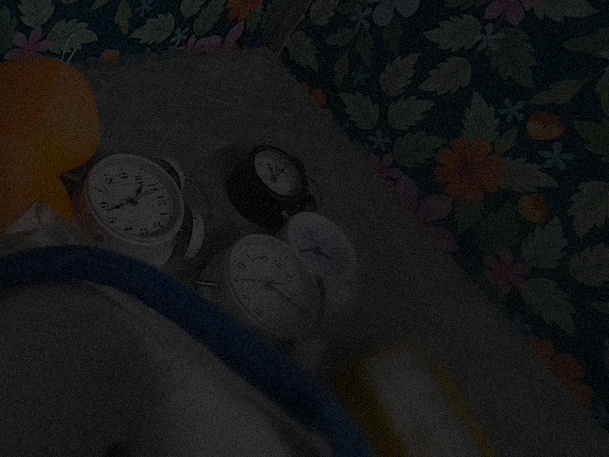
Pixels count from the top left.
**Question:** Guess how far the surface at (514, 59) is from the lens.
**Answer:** roughly 0.702 meters

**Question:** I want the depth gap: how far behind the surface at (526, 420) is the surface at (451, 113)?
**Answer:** roughly 0.102 meters

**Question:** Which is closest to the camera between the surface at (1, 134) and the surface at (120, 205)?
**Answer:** the surface at (1, 134)

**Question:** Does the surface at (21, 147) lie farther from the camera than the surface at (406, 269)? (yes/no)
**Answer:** no

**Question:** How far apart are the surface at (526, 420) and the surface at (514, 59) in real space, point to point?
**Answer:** roughly 0.398 meters

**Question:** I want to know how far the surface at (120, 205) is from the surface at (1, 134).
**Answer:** roughly 0.125 meters

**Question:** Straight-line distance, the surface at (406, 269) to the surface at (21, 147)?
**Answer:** roughly 0.501 meters

